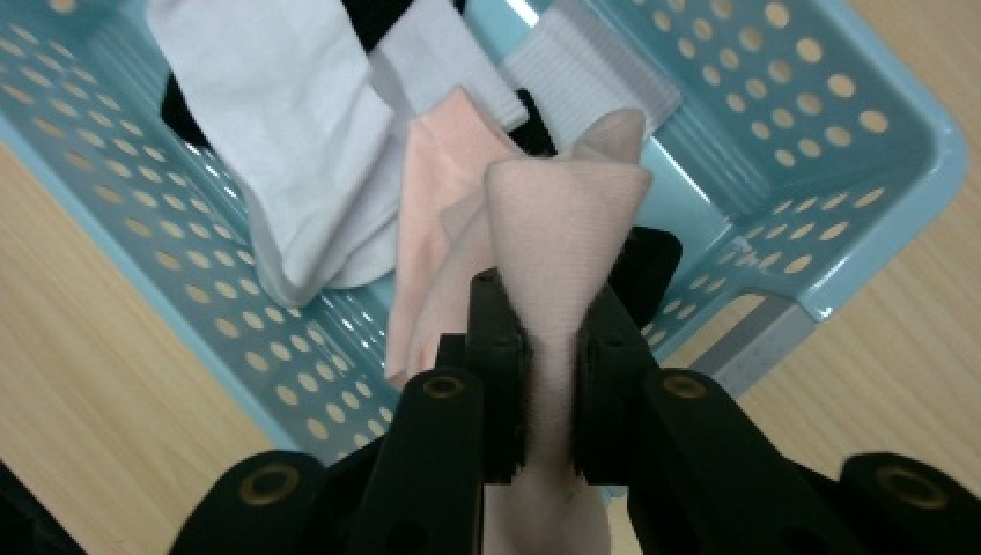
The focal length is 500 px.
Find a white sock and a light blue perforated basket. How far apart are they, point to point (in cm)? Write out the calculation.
White sock: pixel (574, 63), depth ~ 21.8 cm
Light blue perforated basket: pixel (806, 156), depth ~ 18.9 cm
Offset across the image ~ 9.5 cm
Depth offset = 21.8 - 18.9 = 2.9 cm
Straight-line distance = sqrt(offset across the image**2 + depth offset**2) = sqrt(9.5**2 + 2.9**2) = 9.9 cm
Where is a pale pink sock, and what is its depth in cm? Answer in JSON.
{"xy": [459, 142], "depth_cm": 19.1}
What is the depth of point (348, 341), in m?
0.226
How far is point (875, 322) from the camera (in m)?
0.225
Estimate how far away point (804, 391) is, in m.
0.228
